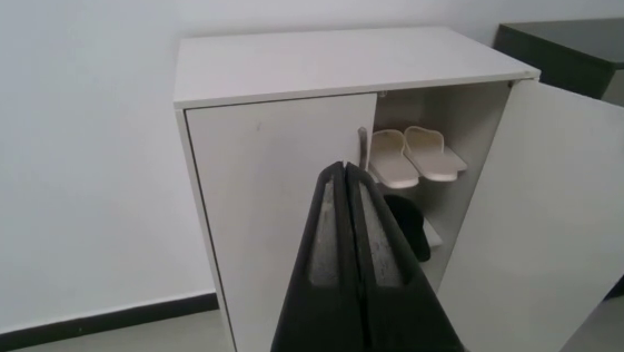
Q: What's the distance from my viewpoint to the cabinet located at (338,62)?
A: 0.486 m.
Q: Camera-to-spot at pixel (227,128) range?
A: 0.410 m.
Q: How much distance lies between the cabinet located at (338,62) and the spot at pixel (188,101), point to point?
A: 0.207 m.
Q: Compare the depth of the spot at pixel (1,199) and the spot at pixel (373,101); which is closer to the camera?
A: The spot at pixel (373,101).
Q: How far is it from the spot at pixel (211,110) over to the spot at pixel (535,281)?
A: 0.584 m.
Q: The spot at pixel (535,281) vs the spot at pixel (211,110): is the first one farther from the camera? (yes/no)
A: Yes.
